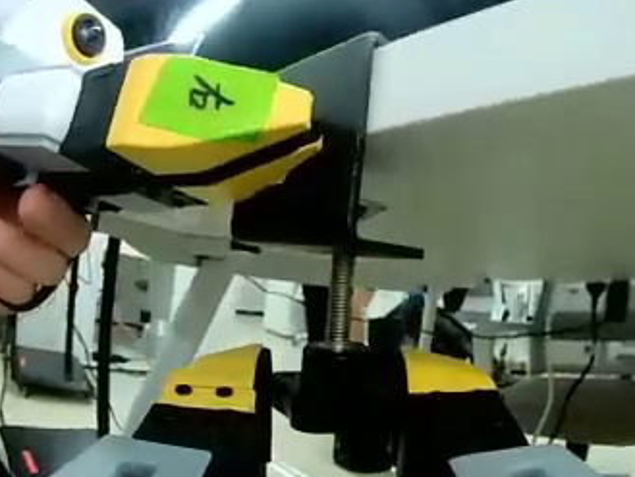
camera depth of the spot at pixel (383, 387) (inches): 4.2
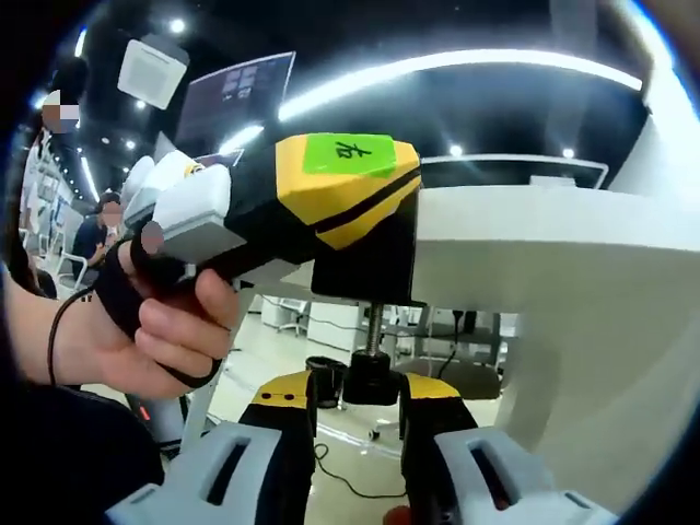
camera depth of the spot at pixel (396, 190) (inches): 3.2
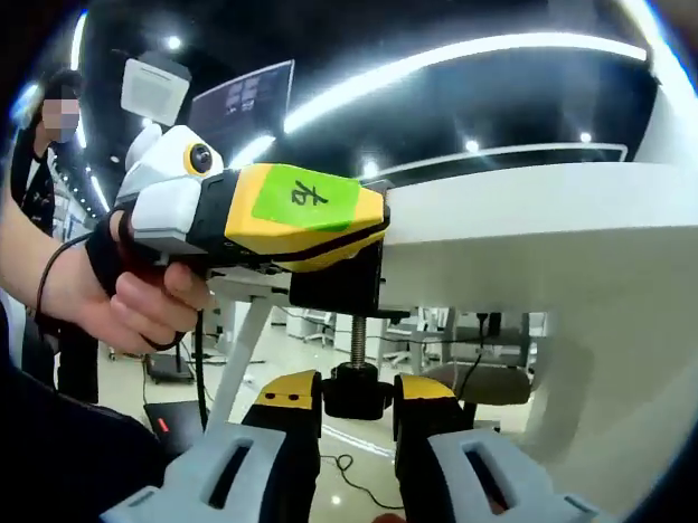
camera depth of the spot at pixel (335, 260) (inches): 3.7
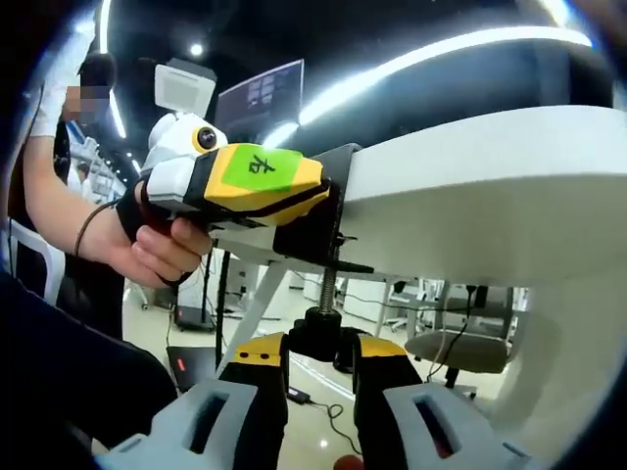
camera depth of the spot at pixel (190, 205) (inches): 3.4
